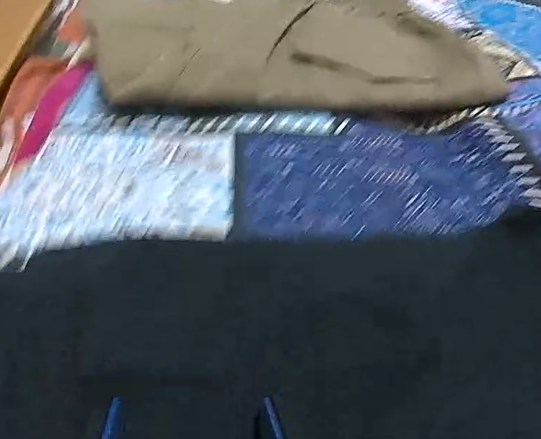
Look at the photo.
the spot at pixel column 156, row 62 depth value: 292 mm.
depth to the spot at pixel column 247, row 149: 270 mm.
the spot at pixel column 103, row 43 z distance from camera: 300 mm.
